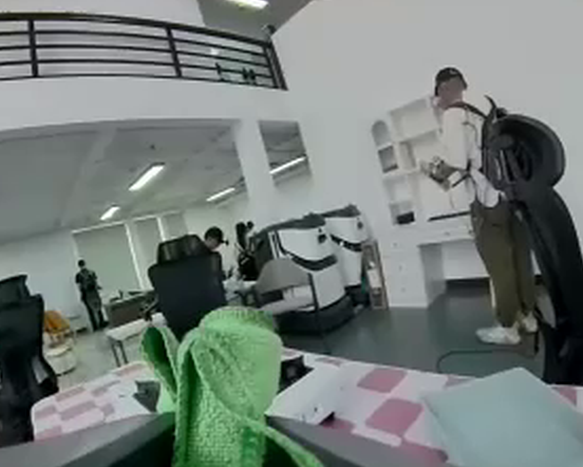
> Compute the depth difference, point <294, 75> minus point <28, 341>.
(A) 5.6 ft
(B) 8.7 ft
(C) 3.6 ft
B
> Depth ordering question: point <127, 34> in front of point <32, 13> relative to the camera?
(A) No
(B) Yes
A
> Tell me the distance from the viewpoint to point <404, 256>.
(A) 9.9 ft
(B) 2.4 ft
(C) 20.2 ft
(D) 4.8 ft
A
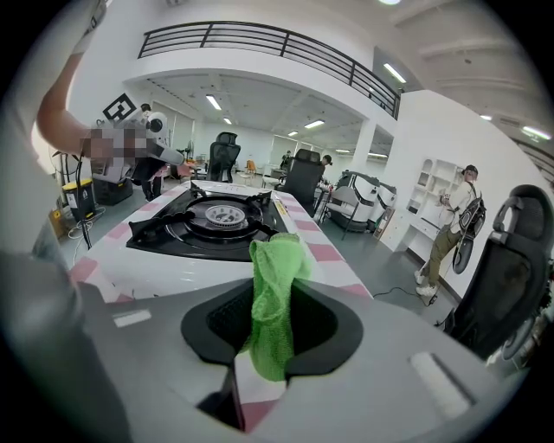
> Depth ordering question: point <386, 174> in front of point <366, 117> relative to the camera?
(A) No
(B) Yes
A
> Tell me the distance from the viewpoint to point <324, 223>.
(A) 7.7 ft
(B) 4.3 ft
A
